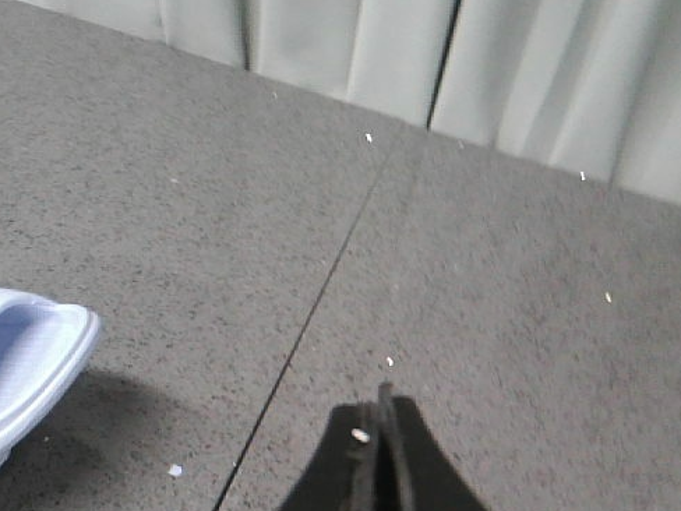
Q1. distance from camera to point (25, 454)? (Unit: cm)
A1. about 39.4cm

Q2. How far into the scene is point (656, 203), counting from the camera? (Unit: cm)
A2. about 67.2cm

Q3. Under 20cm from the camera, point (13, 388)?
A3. no

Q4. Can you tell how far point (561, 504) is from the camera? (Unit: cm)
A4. about 41.6cm

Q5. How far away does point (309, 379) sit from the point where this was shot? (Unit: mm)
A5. about 458mm

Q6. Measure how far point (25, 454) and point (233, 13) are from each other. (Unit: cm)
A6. about 47.4cm

